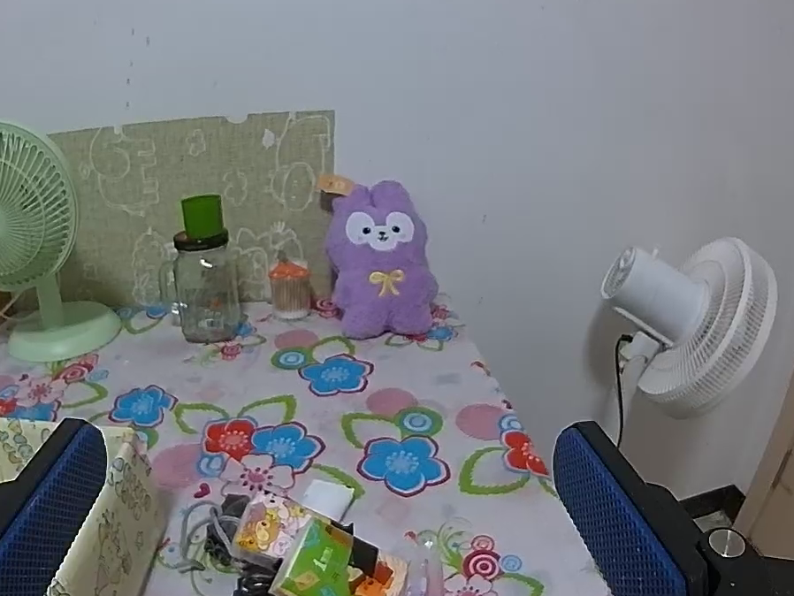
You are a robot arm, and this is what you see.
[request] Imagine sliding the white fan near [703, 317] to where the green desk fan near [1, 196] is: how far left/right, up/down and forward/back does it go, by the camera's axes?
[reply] 0.91 m to the left; 0.15 m up; 0.11 m back
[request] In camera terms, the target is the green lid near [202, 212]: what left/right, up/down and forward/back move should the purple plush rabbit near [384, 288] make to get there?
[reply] 0.23 m to the left; 0.09 m up; 0.03 m back
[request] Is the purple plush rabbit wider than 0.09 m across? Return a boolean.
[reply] true
